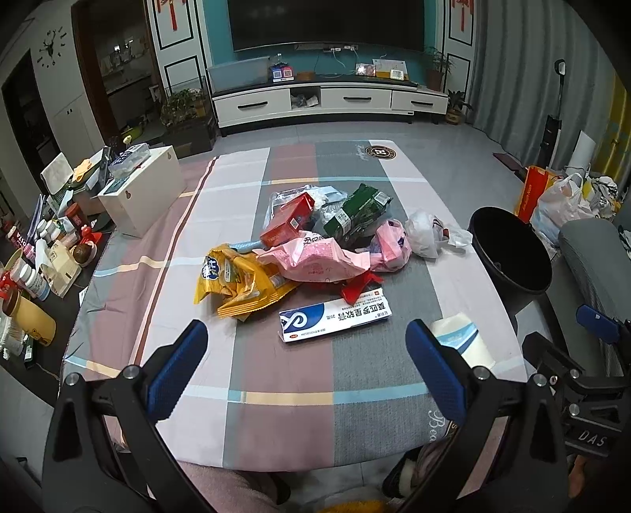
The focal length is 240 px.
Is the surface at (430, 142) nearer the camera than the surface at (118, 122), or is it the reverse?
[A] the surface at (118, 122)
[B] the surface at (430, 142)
B
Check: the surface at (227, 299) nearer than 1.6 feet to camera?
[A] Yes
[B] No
A
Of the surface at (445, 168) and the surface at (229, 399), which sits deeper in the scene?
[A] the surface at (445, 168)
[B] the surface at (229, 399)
A
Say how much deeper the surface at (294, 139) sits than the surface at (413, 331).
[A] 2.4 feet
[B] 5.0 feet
B
